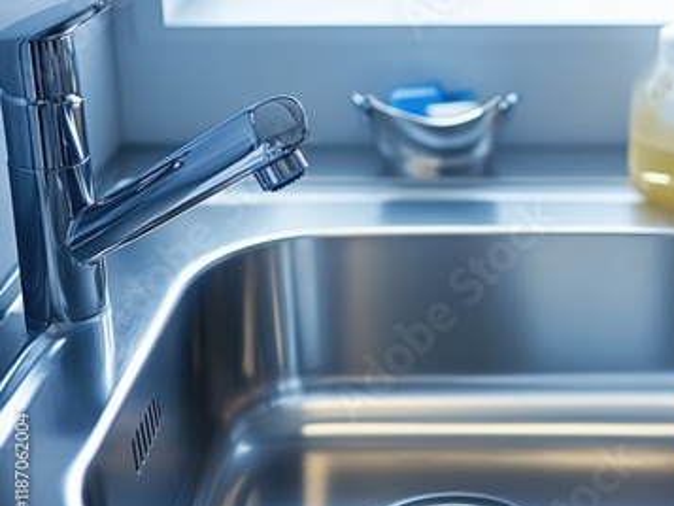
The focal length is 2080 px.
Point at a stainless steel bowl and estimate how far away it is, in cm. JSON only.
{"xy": [435, 136], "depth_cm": 142.5}
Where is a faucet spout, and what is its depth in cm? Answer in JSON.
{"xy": [197, 176], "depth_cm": 115.6}
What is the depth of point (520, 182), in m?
1.446
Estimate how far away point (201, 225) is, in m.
1.376
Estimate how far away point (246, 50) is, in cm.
147.8
